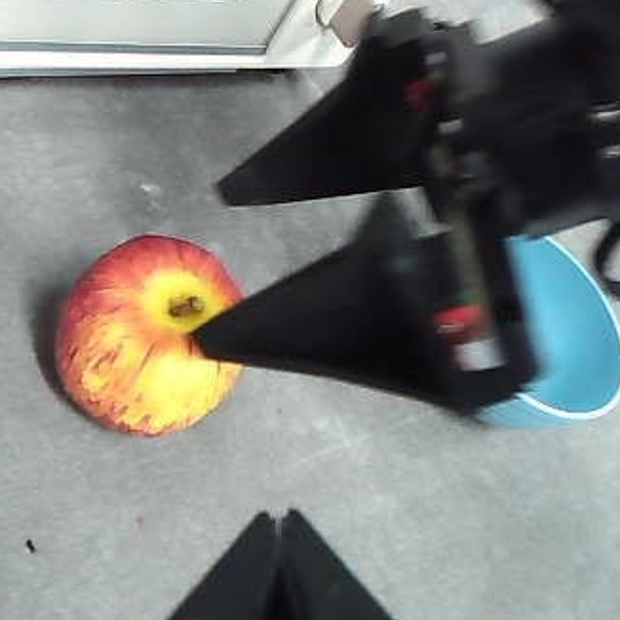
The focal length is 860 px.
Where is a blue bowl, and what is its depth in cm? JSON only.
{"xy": [573, 324], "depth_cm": 48.1}
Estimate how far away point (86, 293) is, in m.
0.32
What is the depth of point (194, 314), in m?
0.33
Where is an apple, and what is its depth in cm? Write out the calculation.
Position in the image: (134, 368)
Opposite edges: (148, 234), (148, 434)
Size in pixels = 434 - 234 = 200 px
Actual size ~ 7.7 cm
Distance from the camera = focal length * actual size / size in pixels = 860 * 7.7 / 200 = 33.1 cm
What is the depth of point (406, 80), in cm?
27.5
